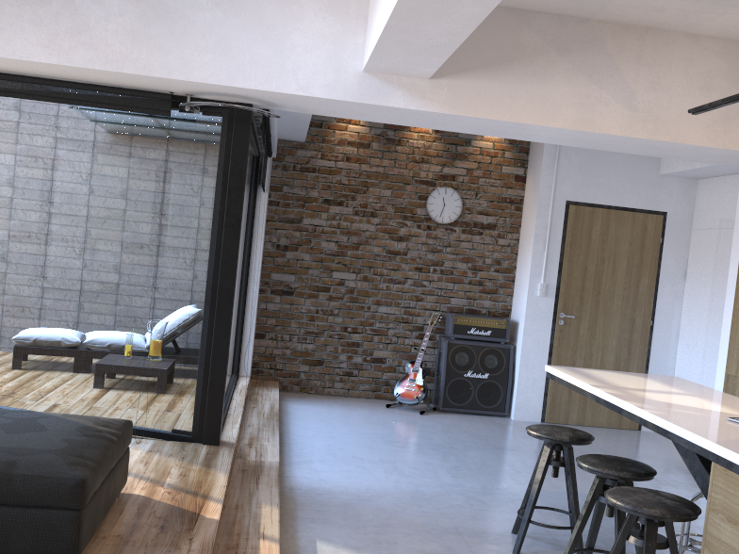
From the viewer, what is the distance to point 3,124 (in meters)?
5.28

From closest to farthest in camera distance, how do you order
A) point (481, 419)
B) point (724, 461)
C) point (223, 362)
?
point (724, 461)
point (223, 362)
point (481, 419)

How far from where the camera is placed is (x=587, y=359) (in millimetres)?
7966

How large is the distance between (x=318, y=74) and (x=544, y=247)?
157 inches

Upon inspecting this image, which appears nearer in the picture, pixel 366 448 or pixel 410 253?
pixel 366 448

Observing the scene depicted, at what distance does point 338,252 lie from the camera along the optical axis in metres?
8.15

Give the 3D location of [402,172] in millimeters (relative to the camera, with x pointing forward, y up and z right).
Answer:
(8173, 1017, 318)

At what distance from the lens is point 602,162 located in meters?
7.91

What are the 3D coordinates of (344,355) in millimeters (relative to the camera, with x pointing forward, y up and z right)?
(8194, -773, -244)

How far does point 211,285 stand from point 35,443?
1.87 meters

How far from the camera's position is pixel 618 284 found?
7.97 metres

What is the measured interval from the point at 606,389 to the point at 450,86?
1.82 m

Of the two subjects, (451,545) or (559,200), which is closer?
(451,545)

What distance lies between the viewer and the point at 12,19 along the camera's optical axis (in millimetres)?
4313

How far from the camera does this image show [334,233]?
8.13 m

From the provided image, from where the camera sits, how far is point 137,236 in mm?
5125

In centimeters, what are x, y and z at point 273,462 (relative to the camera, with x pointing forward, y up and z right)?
(516, -115, -59)

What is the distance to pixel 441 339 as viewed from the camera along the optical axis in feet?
26.6

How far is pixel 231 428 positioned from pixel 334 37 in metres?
2.61

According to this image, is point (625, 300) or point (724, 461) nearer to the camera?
point (724, 461)

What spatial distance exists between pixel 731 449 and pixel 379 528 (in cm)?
210

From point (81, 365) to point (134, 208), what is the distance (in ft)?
3.38

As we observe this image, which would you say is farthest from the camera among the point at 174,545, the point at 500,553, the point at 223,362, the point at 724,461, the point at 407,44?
the point at 223,362
